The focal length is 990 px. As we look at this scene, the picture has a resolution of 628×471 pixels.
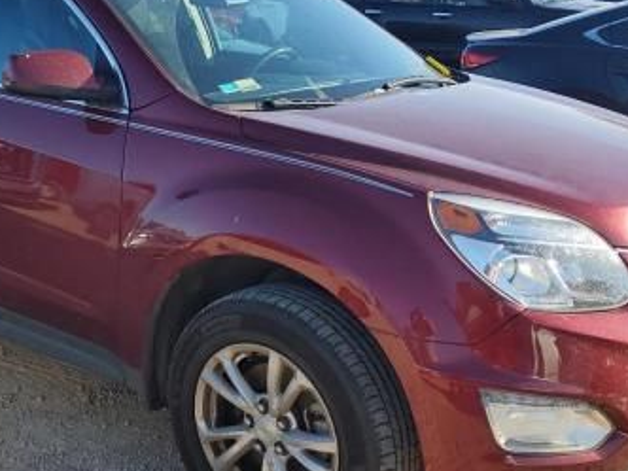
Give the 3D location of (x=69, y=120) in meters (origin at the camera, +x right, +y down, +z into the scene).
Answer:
(-0.82, -0.39, 3.26)

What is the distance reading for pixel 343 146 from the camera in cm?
285

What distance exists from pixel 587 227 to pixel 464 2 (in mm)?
9368

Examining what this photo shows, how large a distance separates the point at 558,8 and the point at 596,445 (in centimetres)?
947

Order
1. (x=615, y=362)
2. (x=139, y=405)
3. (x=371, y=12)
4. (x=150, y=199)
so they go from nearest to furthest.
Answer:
(x=615, y=362)
(x=150, y=199)
(x=139, y=405)
(x=371, y=12)

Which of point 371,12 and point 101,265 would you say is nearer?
point 101,265

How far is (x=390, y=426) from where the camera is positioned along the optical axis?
2653 mm

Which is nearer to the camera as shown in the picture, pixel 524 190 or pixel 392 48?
pixel 524 190

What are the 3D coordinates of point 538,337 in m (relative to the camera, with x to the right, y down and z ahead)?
(0.55, 0.25, 2.51)

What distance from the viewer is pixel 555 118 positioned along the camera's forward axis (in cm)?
349

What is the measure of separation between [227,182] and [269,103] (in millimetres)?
421

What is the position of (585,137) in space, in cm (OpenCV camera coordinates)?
(86, -32, 327)

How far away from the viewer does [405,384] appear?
2.61 metres

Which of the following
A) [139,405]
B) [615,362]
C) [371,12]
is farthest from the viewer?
[371,12]

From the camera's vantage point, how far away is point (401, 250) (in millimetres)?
2599

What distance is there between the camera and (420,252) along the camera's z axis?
102 inches

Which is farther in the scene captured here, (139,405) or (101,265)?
(139,405)

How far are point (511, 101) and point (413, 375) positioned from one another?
4.85 ft

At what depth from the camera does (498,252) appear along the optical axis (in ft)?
8.43

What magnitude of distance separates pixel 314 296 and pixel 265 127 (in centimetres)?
53

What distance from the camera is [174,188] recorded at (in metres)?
3.00

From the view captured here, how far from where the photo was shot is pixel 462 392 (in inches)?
99.7

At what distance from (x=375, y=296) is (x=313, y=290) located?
262 mm
